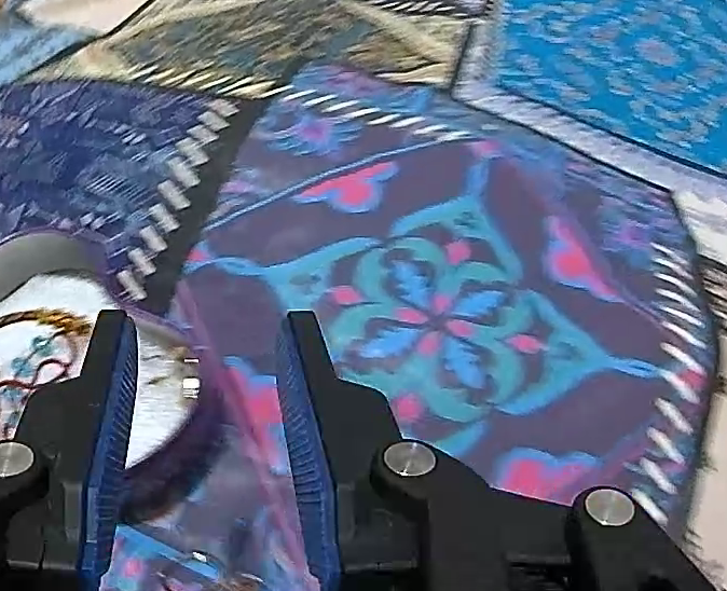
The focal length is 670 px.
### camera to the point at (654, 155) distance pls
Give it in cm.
Approx. 35.0 cm.

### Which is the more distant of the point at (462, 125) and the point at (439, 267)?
The point at (462, 125).

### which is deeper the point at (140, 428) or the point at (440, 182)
The point at (440, 182).

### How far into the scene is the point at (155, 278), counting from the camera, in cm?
Approx. 24.1 cm.

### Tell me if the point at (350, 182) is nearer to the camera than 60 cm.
Yes.

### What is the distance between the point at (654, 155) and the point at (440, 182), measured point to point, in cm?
Approx. 16.8 cm.

